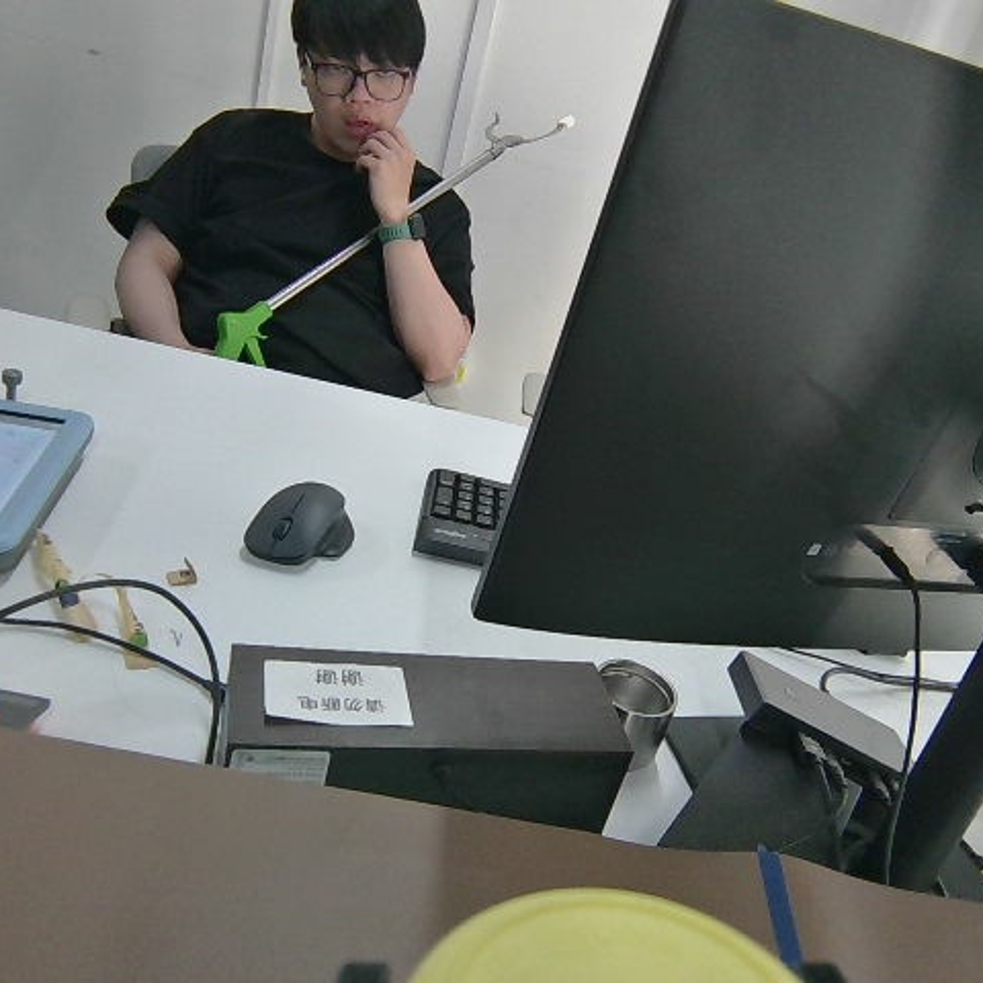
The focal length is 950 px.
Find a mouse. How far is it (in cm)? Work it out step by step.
Location: (302, 523)
Endpoints: (244, 533), (347, 515)
Size in the image = sqrt((347 - 244)^2 + (533 - 515)^2) = 105 px
Physical size: about 8.4 cm
Depth = focal length * physical size / size in the image = 950 * 8.4 / 105 = 76.0 cm
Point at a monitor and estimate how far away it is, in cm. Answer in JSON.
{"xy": [875, 254], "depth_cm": 42.3}
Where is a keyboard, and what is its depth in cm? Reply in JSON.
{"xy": [459, 513], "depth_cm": 83.6}
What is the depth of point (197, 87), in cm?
203.6
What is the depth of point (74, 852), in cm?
36.0
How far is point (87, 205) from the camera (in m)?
2.141
